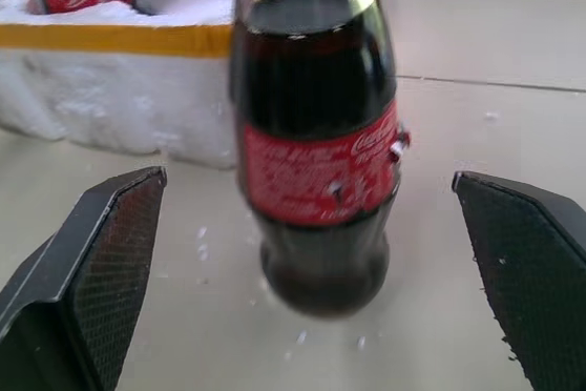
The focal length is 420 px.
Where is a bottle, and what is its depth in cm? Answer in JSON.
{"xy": [322, 143], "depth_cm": 10.7}
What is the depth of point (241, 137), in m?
0.122
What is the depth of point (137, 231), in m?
0.081
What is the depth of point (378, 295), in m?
0.186
